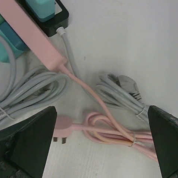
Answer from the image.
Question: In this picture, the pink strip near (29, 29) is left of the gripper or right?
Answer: left

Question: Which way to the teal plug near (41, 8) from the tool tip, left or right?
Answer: left

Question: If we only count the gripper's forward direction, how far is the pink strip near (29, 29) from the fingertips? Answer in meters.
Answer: 0.127 m

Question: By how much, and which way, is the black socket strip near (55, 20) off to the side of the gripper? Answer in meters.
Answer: 0.073 m left

